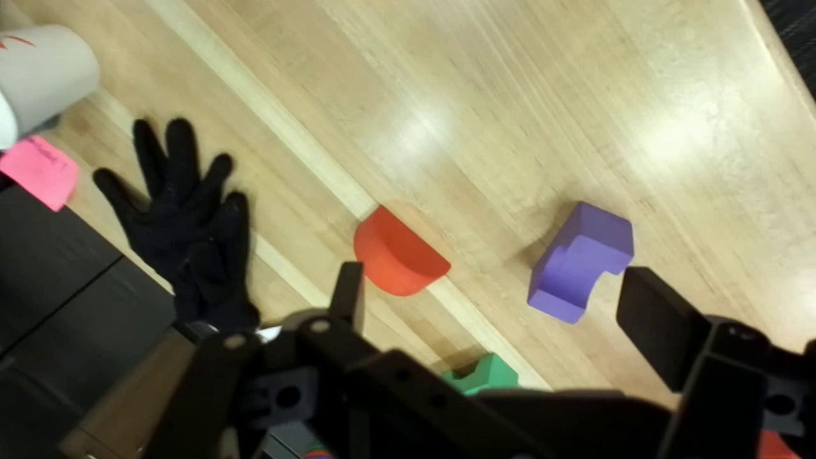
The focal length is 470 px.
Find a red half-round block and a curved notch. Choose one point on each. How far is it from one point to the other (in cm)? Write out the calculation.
Red half-round block: pixel (398, 251), depth: about 36.1 cm
Curved notch: pixel (580, 261), depth: about 31.0 cm
Difference across the image: about 12.2 cm
Depth difference = 36.1 - 31.0 = 5.1 cm
Straight-line distance = sqrt(difference across the image^2 + depth difference^2) = sqrt(12.2^2 + 5.1^2) = 13.2 cm
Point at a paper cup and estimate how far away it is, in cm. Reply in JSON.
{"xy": [48, 76], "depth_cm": 35.1}
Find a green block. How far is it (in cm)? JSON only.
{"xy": [488, 376], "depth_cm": 42.1}
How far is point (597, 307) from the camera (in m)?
0.369
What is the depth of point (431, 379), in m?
0.089
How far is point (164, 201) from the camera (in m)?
0.420
